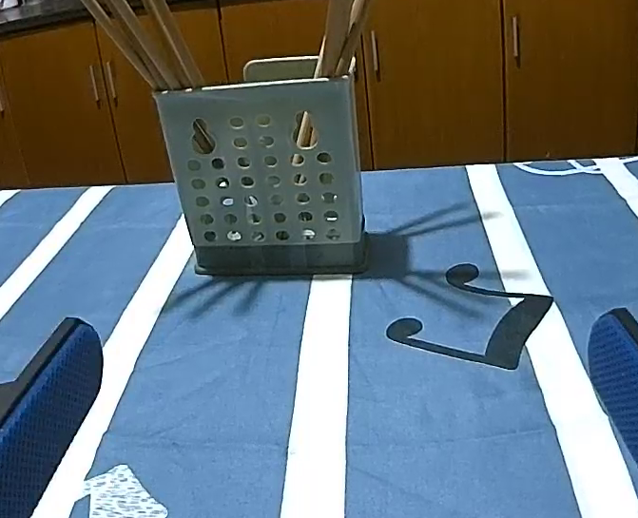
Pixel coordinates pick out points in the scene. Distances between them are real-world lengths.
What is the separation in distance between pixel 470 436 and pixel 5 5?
2.428m

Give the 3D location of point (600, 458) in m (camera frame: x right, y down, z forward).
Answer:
(0.134, 0.103, 0.253)

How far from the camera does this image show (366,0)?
0.323 metres

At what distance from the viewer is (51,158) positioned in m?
1.773

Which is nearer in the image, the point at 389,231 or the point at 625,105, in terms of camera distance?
the point at 389,231

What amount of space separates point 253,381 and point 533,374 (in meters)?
0.160

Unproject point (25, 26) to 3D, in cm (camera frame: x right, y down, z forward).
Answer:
(-92.0, -67.4, 154.0)

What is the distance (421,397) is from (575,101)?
1.477 metres

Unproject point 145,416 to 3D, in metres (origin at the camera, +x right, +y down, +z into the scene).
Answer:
(-0.099, 0.093, 0.319)

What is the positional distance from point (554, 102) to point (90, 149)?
4.651 feet

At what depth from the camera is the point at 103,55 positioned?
1.570m

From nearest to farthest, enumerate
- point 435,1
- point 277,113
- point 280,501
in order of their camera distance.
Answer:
point 280,501, point 277,113, point 435,1

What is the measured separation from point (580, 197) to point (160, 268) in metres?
0.365

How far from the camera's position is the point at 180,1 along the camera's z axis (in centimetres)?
147.2

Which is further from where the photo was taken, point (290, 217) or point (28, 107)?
point (28, 107)

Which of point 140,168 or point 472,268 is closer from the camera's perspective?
point 472,268

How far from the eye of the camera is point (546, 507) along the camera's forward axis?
0.779 ft

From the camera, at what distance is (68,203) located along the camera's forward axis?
0.586 m

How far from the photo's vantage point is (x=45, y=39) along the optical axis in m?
1.557

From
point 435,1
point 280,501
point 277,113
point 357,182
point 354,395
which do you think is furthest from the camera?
point 435,1

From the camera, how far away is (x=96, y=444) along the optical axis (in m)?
0.300

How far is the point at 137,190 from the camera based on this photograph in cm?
60.2

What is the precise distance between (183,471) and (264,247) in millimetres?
192
